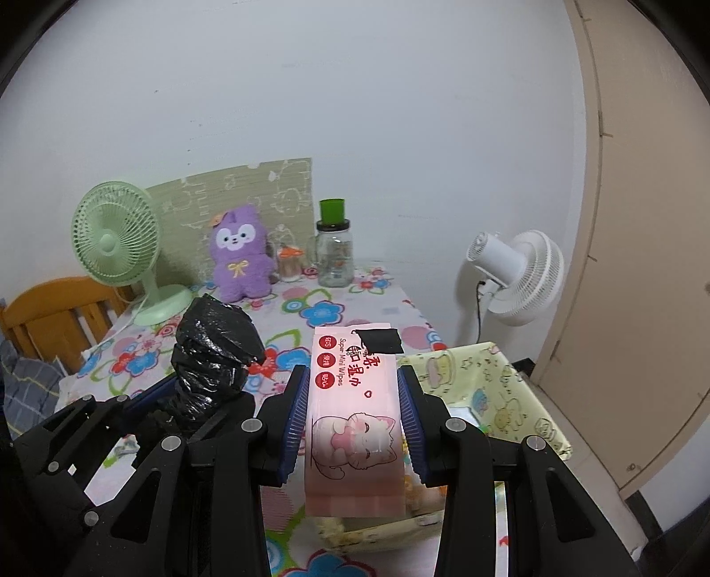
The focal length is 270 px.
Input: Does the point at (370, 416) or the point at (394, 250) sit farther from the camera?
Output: The point at (394, 250).
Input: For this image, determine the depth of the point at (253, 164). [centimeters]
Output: ~55.6 centimetres.
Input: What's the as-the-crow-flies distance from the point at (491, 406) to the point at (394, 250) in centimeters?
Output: ~56.2 centimetres.
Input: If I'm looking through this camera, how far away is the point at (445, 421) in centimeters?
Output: ~7.8 centimetres.
